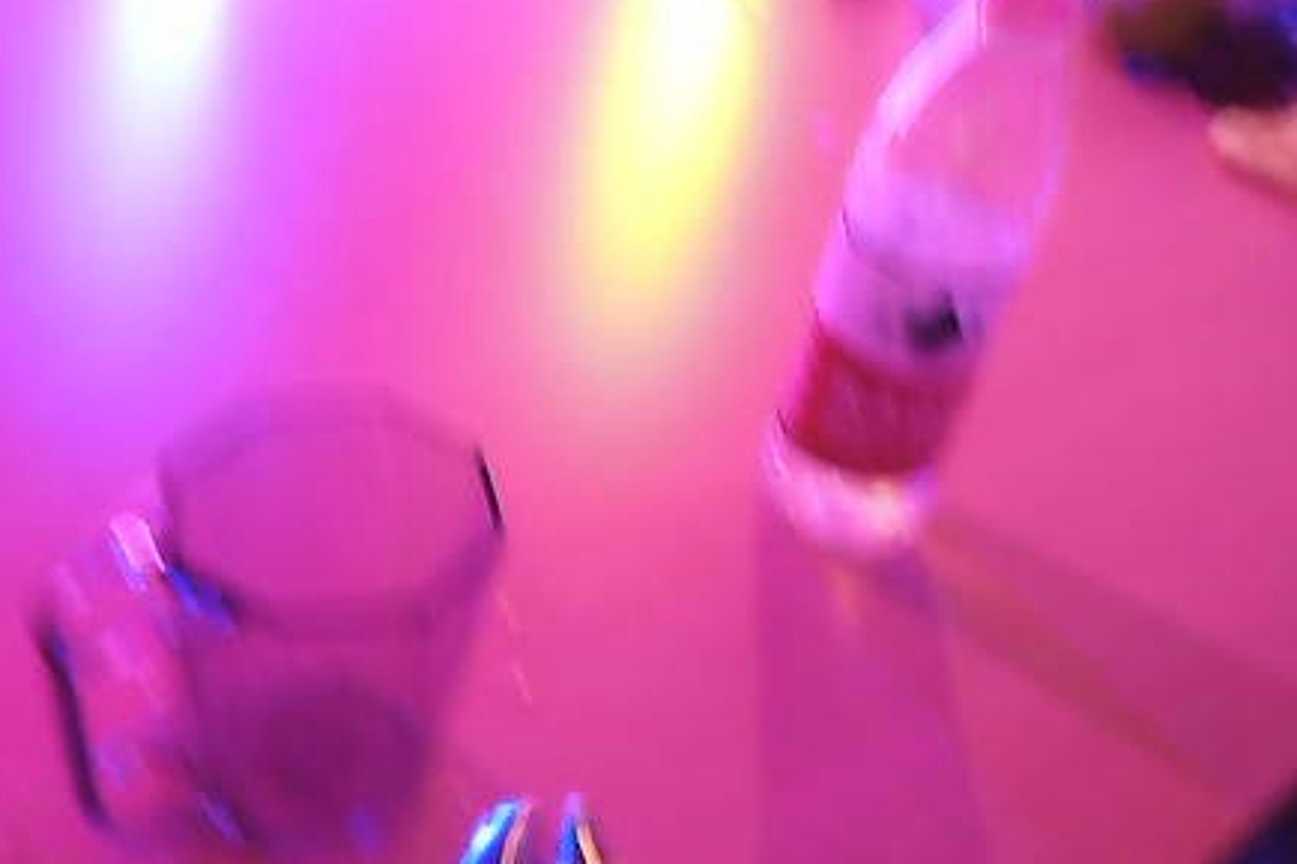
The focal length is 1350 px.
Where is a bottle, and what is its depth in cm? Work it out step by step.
Pixel: (960, 150)
Endpoints: (844, 208), (1017, 274)
Span in pixels = √((1017 − 844)² + (274 − 208)²) = 185 px
Real span ≈ 6.1 cm
Distance = focal length × real span / span in pixels = 1350 × 6.1 / 185 = 44.5 cm
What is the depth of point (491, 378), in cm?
55.4
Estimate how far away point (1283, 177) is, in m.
0.890
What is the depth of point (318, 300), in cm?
57.7
